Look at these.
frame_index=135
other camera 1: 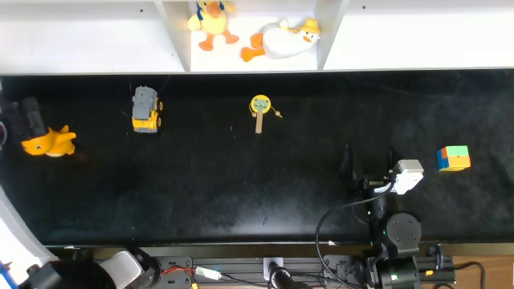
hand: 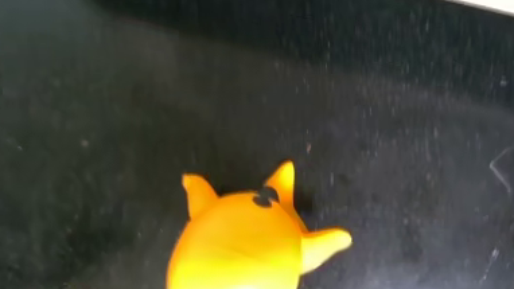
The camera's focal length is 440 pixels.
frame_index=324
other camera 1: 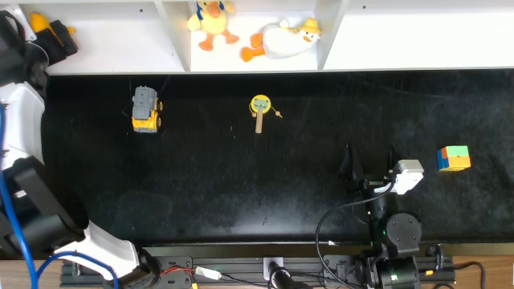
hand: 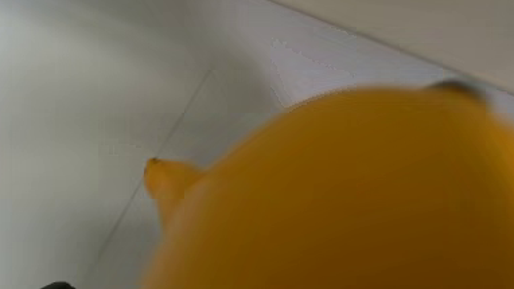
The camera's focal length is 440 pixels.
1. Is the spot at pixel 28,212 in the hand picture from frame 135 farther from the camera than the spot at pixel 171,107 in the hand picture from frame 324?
Yes.
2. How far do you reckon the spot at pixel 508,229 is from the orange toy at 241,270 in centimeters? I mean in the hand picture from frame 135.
Around 21.0 cm.
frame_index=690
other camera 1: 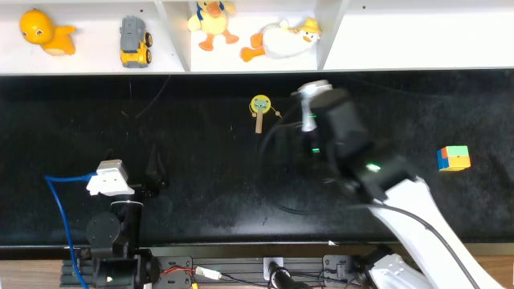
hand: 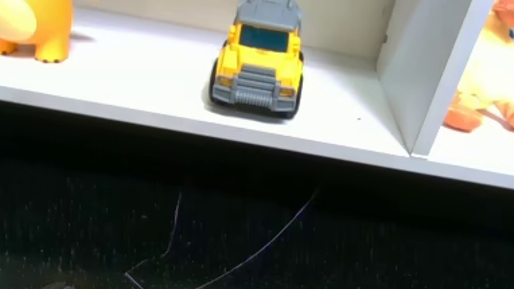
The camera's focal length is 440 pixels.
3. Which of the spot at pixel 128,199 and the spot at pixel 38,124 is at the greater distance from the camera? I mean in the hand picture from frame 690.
The spot at pixel 38,124.
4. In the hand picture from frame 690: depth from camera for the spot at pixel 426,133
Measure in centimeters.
Around 29.6 cm.
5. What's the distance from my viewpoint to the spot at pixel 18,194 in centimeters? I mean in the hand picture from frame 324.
Around 17.0 cm.
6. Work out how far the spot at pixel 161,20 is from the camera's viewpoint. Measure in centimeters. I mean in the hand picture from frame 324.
Around 21.1 cm.
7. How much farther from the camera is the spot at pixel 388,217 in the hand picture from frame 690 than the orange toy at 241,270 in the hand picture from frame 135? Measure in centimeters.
21.7 cm.
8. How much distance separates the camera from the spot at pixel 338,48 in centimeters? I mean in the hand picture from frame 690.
Around 45.3 cm.
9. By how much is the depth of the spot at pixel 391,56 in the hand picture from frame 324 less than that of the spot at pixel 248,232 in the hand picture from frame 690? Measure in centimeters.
14.1 cm.
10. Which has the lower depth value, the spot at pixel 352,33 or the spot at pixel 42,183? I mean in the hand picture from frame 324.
The spot at pixel 42,183.
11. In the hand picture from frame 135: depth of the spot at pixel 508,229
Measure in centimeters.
Around 28.9 cm.
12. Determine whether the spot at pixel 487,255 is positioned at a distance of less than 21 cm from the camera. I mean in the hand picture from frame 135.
No.
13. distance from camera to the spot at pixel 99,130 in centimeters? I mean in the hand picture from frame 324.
Around 18.4 cm.
